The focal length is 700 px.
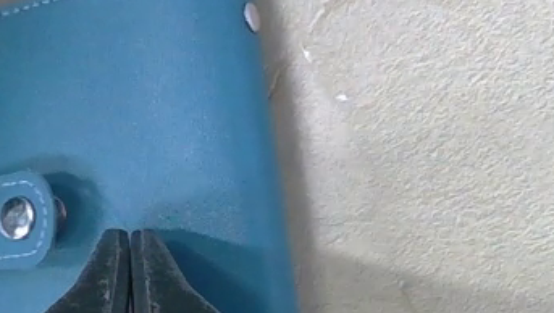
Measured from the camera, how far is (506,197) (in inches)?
5.73

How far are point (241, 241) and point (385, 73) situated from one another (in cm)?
4.6

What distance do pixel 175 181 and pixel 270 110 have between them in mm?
27

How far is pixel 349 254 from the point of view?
153mm

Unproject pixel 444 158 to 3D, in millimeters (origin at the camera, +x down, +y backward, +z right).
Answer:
(1, -149, 32)

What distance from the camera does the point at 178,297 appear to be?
4.02 inches

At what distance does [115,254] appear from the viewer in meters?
0.124

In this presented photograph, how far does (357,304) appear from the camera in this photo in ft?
0.501

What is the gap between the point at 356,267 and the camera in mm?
153

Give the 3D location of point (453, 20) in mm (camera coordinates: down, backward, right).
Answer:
(-27, -149, 34)

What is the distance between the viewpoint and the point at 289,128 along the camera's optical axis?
158 mm

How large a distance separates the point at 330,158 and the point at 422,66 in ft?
0.086

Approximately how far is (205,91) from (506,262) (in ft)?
0.222

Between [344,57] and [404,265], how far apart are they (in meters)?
0.045

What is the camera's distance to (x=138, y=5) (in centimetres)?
15.2

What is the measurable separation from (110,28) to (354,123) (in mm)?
57

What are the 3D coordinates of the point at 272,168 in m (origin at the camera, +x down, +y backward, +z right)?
(0.003, -0.149, -0.002)

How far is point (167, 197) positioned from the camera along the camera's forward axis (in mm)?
149
